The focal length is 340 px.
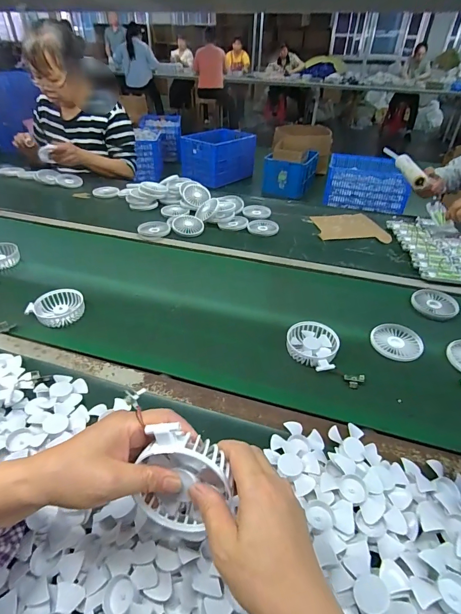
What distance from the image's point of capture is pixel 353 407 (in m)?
0.528

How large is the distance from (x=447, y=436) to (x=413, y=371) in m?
0.119

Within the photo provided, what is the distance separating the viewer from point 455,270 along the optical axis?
0.820m

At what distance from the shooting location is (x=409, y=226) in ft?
3.302

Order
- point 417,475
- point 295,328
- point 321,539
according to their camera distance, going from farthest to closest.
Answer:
1. point 295,328
2. point 417,475
3. point 321,539

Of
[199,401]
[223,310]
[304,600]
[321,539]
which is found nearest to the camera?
[304,600]

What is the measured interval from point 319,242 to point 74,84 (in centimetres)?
119.8

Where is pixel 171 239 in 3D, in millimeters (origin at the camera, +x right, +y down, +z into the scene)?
(-165, -189, 941)

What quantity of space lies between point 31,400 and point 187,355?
0.812 feet

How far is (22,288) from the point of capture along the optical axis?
2.496 ft

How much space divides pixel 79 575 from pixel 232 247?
738mm

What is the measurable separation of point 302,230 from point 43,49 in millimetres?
1111

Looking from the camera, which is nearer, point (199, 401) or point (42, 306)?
point (199, 401)

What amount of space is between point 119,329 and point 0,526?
404 millimetres

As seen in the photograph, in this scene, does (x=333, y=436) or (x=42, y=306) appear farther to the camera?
(x=42, y=306)

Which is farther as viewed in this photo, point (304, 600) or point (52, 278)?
point (52, 278)

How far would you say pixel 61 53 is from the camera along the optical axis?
129.1 cm

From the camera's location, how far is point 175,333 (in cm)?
65.1

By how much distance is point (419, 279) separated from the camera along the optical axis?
80.1 cm

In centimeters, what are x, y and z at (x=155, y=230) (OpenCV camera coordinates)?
(-21.3, -21.9, 96.3)

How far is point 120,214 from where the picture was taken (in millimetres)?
1137

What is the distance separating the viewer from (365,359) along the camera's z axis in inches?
23.68

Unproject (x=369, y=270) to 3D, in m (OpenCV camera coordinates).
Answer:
(0.345, -0.092, 0.837)
